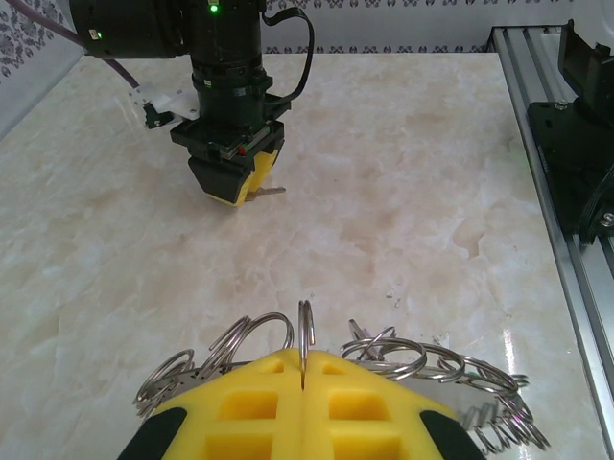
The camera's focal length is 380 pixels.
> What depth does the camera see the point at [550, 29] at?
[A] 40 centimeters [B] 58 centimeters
[B] 58 centimeters
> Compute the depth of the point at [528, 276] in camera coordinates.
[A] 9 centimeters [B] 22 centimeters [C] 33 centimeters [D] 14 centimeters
[C] 33 centimeters
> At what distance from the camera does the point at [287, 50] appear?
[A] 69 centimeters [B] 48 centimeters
[A] 69 centimeters
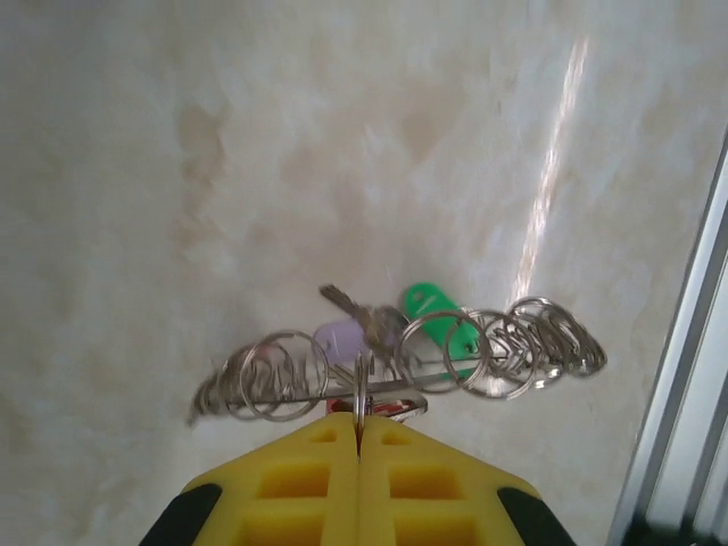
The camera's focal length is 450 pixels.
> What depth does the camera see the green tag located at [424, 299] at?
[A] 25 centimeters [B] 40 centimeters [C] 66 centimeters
[A] 25 centimeters
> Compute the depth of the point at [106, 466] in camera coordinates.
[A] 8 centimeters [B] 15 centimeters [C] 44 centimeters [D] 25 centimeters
[D] 25 centimeters
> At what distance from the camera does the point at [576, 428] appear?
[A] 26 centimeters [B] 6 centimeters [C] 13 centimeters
[A] 26 centimeters
